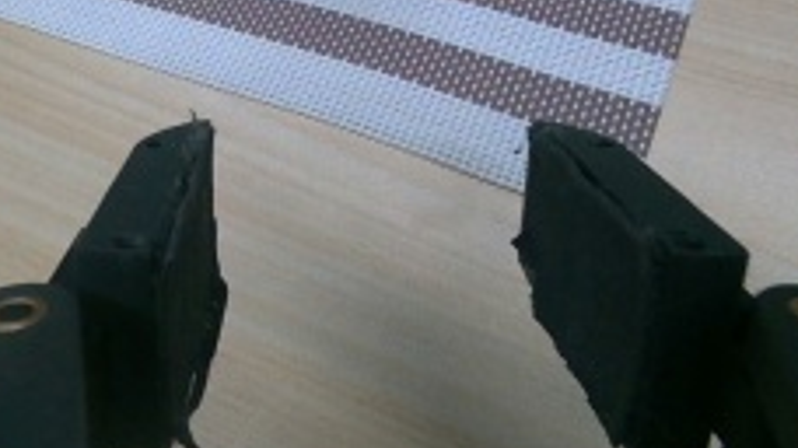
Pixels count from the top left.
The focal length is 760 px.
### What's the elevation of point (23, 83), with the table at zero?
Approx. 0 mm

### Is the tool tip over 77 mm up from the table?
Nope

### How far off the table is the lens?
Approx. 133 mm

